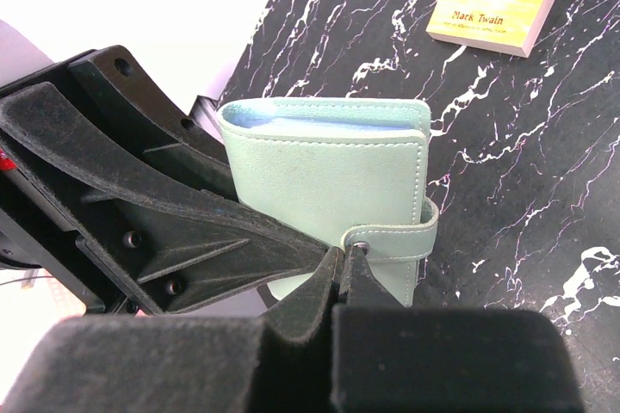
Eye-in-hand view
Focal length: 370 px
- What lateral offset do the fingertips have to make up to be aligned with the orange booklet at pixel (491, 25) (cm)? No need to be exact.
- Right by 13cm.
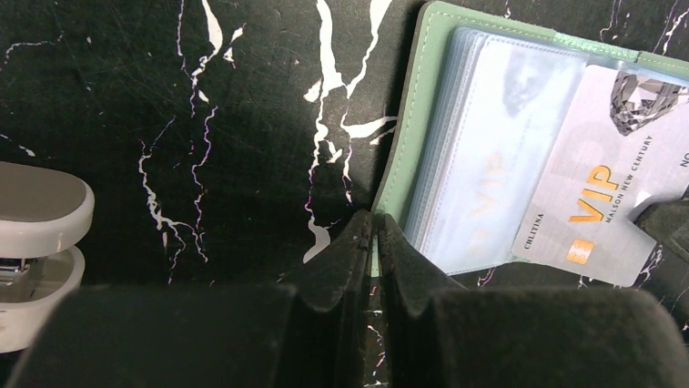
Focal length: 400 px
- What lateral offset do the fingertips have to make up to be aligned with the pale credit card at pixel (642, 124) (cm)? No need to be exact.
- Right by 10cm.
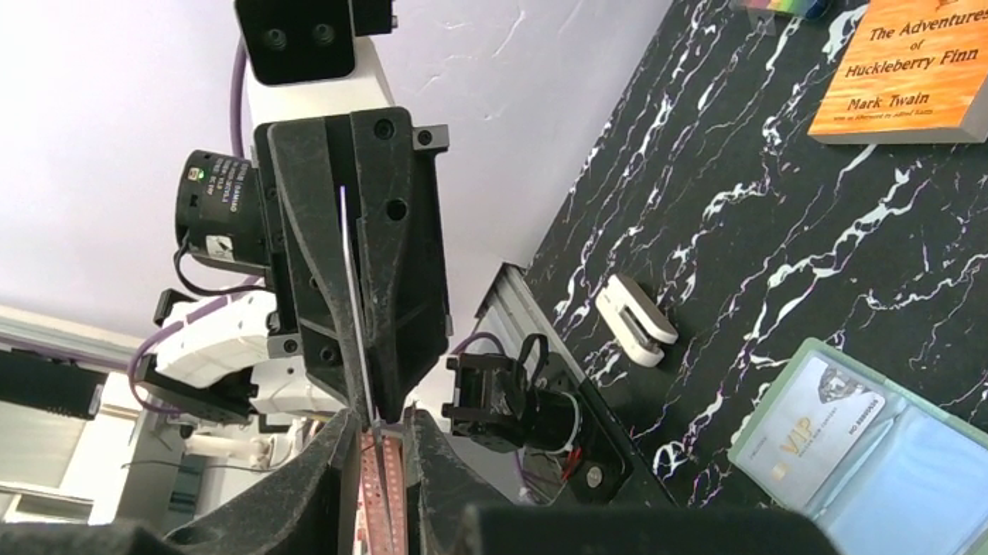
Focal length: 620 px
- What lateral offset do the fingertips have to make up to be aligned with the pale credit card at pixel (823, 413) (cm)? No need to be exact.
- Right by 27cm.
